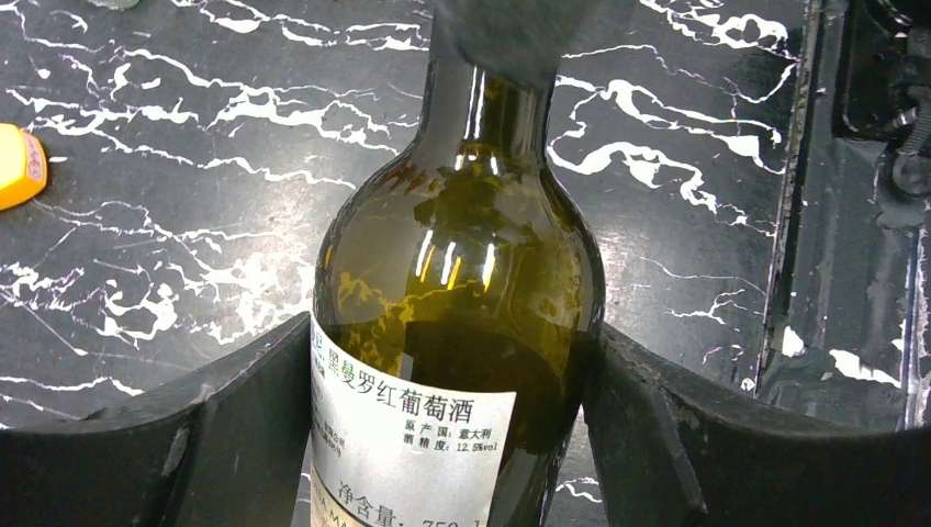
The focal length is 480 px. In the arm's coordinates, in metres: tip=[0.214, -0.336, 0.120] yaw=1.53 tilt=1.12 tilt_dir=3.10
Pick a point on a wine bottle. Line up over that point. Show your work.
Wine bottle: at (460, 284)
Spot straight below the gripper: (449, 324)
Error right in the image ≈ 0.003 m
Error up in the image ≈ 0.000 m
Image right, in the arm's axes = (cos(yaw), sin(yaw)) = (cos(1.53), sin(1.53)) = (0.041, 0.999)
Image up, in the arm's axes = (-sin(yaw), cos(yaw)) = (-0.999, 0.041)
Move = error right * image right + error up * image up = 0.003 * (0.041, 0.999) + 0.000 * (-0.999, 0.041) = (0.000, 0.003) m
New position = tip + move = (0.214, -0.336) + (0.000, 0.003) = (0.214, -0.333) m
Length of the move = sqrt(0.000^2 + 0.003^2) = 0.003 m
Lined up to begin with (within 0.02 m)? 0.003 < 0.02, so yes
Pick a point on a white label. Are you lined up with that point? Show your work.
White label: at (408, 438)
Spot straight below the gripper: (449, 324)
Error right in the image ≈ -0.008 m
Error up in the image ≈ -0.029 m
Image right, in the arm's axes = (cos(yaw), sin(yaw)) = (cos(1.53), sin(1.53)) = (0.041, 0.999)
Image up, in the arm's axes = (-sin(yaw), cos(yaw)) = (-0.999, 0.041)
Move = error right * image right + error up * image up = -0.008 * (0.041, 0.999) + (-0.029) * (-0.999, 0.041) = (0.029, -0.009) m
New position = tip + move = (0.214, -0.336) + (0.029, -0.009) = (0.243, -0.345) m
Length of the move = sqrt(0.029^2 + (-0.009)^2) = 0.030 m
Lined up (within 0.02 m)? 0.030 >= 0.02, so no
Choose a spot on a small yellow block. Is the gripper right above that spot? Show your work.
Small yellow block: at (24, 167)
Spot straight below the gripper: (449, 324)
Error right in the image ≈ -0.235 m
Error up in the image ≈ 0.095 m
Image right, in the arm's axes = (cos(yaw), sin(yaw)) = (cos(1.53), sin(1.53)) = (0.041, 0.999)
Image up, in the arm's axes = (-sin(yaw), cos(yaw)) = (-0.999, 0.041)
Move = error right * image right + error up * image up = -0.235 * (0.041, 0.999) + 0.095 * (-0.999, 0.041) = (-0.105, -0.231) m
New position = tip + move = (0.214, -0.336) + (-0.105, -0.231) = (0.109, -0.567) m
Length of the move = sqrt((-0.105)^2 + (-0.231)^2) = 0.254 m
Lined up (within 0.02 m)? 0.254 >= 0.02, so no
